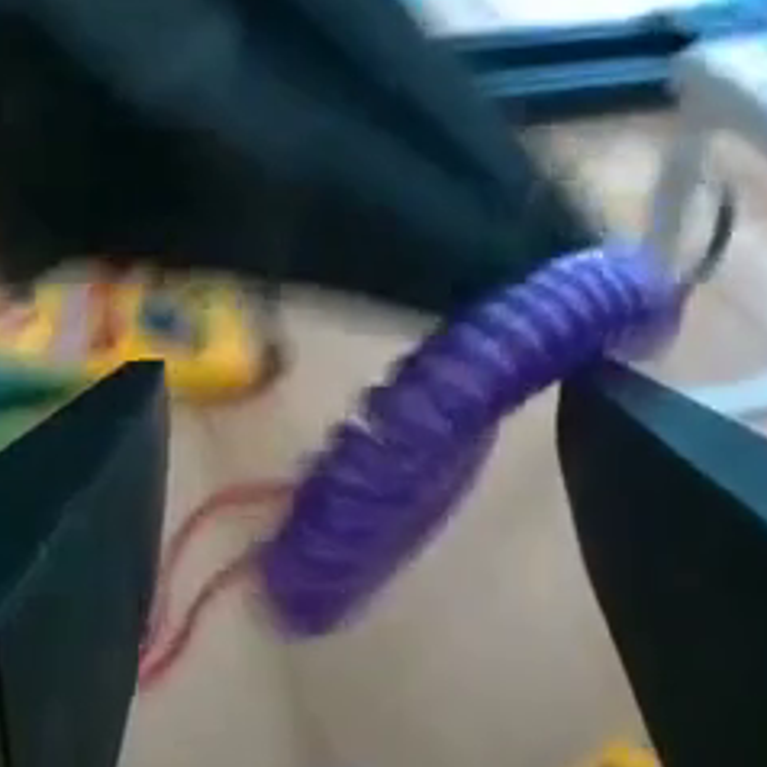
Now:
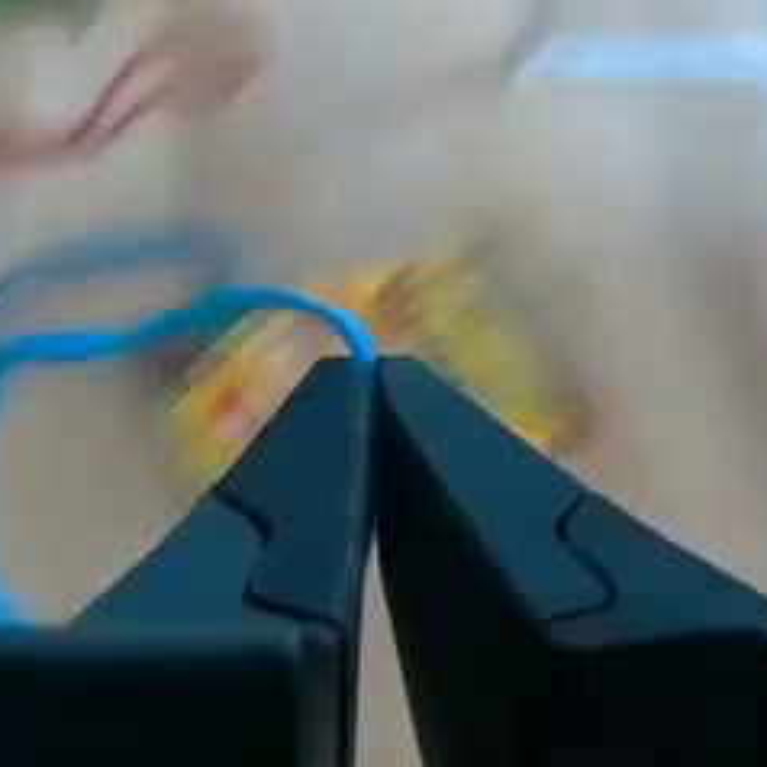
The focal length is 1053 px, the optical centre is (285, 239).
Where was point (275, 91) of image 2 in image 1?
hidden
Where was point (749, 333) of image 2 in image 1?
out of view
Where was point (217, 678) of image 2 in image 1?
on the gripper
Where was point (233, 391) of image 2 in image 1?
out of view
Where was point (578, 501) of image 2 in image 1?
on the gripper
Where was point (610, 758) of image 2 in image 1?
on the gripper
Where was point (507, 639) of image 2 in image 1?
on the gripper
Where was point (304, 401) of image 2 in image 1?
on the gripper
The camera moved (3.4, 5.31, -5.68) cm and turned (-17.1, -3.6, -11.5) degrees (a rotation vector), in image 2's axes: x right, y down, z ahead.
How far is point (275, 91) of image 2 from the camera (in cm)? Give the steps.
In image 1: hidden, so can't triangulate
Estimated depth ~ 37.6 cm
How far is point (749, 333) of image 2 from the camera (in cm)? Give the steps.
In image 1: out of view, so can't triangulate
Estimated depth ~ 34.1 cm
